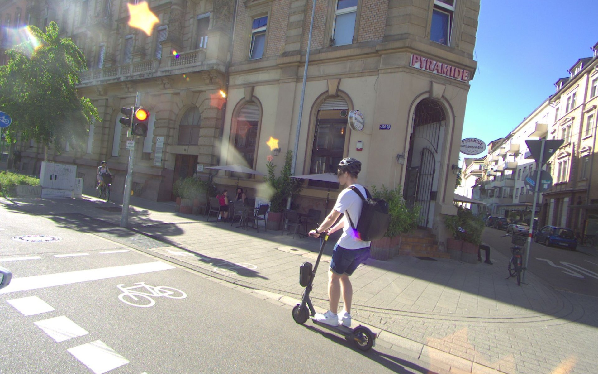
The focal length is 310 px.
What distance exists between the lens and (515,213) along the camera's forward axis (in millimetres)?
48883

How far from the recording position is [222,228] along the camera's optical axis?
1017 centimetres

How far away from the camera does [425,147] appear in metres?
11.3

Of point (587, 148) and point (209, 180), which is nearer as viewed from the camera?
point (209, 180)

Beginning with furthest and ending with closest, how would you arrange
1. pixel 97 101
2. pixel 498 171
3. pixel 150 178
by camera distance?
pixel 498 171, pixel 97 101, pixel 150 178

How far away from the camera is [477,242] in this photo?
9599 millimetres

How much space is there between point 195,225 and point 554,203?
1433 inches

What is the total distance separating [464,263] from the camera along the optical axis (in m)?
9.47

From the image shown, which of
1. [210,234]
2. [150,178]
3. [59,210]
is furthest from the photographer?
[150,178]

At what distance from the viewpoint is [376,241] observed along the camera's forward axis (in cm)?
305

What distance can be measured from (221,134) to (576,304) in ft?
42.6

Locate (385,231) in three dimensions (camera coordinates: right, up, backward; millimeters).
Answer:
(848, -349, -3055)

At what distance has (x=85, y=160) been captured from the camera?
20.9m

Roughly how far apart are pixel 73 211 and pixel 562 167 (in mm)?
39130

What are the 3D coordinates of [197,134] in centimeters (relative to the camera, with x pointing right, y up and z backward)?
(-513, 292, -1532)

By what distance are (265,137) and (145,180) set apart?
27.3ft

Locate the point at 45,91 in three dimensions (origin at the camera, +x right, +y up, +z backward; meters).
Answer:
(-10.85, 4.25, -13.07)

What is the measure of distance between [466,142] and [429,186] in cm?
246

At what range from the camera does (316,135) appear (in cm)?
1155

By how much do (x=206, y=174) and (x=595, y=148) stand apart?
3058 centimetres

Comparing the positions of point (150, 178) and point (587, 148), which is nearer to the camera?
point (150, 178)

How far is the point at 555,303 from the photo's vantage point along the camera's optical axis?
6.60m

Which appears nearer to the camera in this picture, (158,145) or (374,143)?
(374,143)
